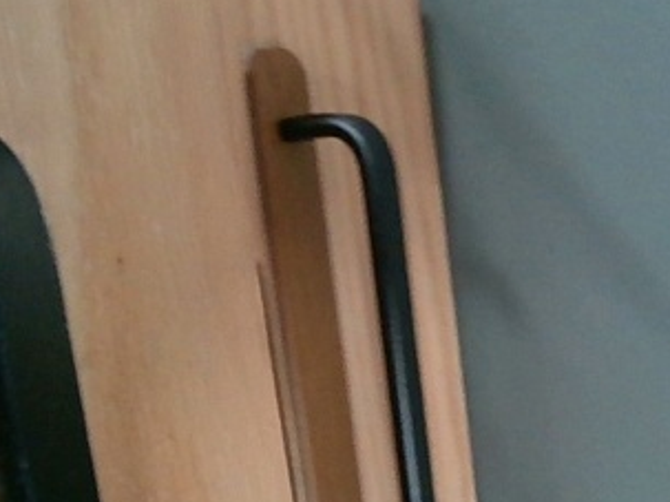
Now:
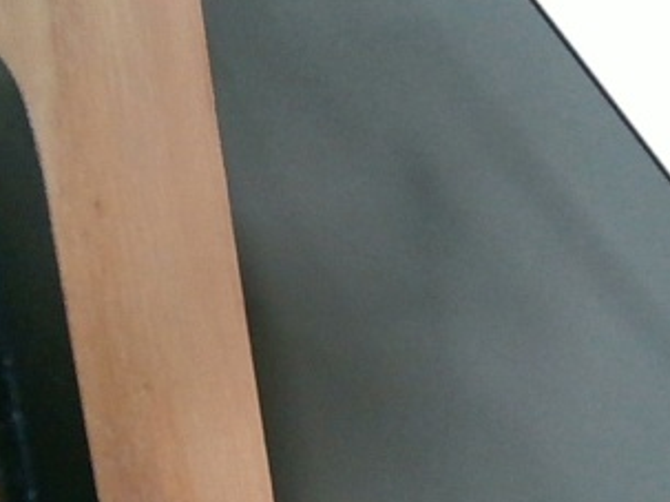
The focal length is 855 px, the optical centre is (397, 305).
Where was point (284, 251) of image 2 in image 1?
[521, 243]
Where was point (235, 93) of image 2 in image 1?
[470, 67]
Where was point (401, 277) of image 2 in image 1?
[666, 275]
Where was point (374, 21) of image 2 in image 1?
out of view
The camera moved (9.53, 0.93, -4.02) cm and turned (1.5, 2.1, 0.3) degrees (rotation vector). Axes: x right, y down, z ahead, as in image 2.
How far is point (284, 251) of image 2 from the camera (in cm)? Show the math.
Match in image 1: (521, 243)
Lens distortion: small
Corrected for the turn = (521, 243) rotated by (-1.5, -2.1, -0.3) degrees = (489, 265)
Shift in x = 489 − 284 = 205 px
Pixels from centre = 489 − 397 = 92 px
Depth = (focal length × move right − pixels from centre × move ahead) / shift = (855 × 9.53 − 92 × (-4.02)) / 205 = (8148.15 − (-369.84)) / 205 = 8517.99 / 205 = 41.6 cm
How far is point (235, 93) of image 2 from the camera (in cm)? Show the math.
Match in image 1: (470, 67)
Lens distortion: small
Corrected for the turn = (470, 67) rotated by (-1.5, -2.1, -0.3) degrees = (437, 91)
Shift in x = 437 − 235 = 202 px
Pixels from centre = 437 − 397 = 40 px
Depth = (focal length × move right − pixels from centre × move ahead) / shift = (855 × 9.53 − 40 × (-4.02)) / 202 = (8148.15 − (-160.8)) / 202 = 8308.95 / 202 = 41.1 cm
